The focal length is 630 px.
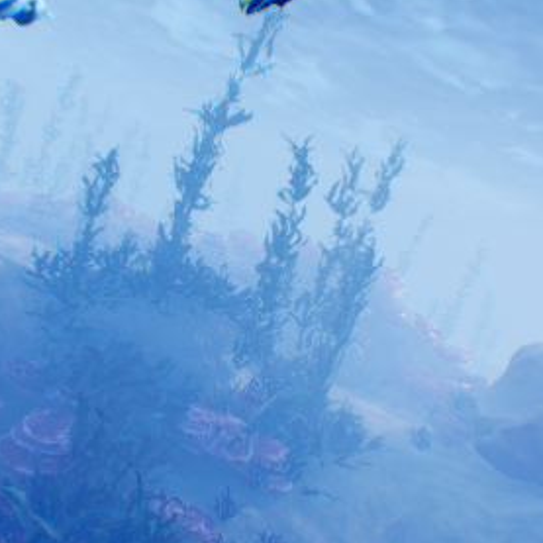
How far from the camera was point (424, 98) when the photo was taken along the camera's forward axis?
3117 cm

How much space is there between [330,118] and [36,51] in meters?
32.1

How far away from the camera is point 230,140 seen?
7428 centimetres

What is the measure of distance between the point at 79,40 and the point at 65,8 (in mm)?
8358

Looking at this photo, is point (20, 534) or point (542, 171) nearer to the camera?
point (20, 534)

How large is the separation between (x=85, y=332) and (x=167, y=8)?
2358 cm

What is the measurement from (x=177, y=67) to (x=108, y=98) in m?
35.0

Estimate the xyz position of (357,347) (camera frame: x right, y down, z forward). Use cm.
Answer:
(303, 278, 2251)

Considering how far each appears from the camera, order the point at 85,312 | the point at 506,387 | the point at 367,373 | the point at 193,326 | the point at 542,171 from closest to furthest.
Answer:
the point at 85,312, the point at 193,326, the point at 506,387, the point at 367,373, the point at 542,171

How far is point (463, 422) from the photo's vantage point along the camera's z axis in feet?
55.5

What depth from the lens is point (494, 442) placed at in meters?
14.7

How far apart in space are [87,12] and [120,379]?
31748 millimetres

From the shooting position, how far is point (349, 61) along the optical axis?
96.4 feet

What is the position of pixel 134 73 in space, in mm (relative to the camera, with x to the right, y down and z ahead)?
(-11450, -16235, 52055)

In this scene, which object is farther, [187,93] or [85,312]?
[187,93]

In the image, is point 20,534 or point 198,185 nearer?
point 20,534

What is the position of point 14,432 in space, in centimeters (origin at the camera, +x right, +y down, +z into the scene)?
(-404, 253, 956)

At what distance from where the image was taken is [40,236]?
73.0ft

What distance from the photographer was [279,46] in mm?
30702

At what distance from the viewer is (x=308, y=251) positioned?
26638 millimetres

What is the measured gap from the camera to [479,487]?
45.1 feet

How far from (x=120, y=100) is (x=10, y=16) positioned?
71399 millimetres

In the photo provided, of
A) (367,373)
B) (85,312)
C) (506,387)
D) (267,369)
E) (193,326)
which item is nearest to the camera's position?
(85,312)
